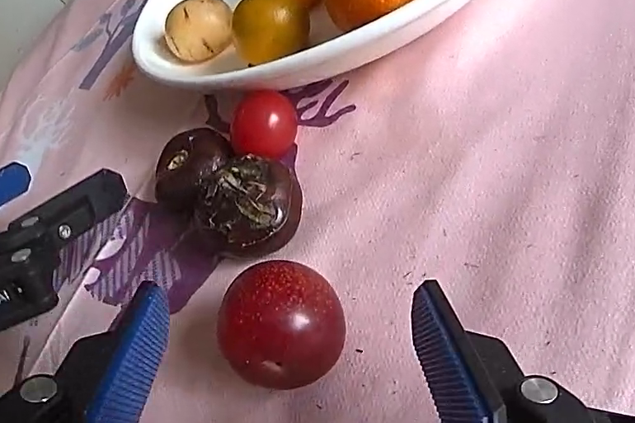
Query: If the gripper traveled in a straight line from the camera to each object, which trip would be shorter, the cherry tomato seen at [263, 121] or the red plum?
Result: The red plum
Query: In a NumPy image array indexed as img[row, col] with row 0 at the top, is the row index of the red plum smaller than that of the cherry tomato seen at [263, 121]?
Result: No
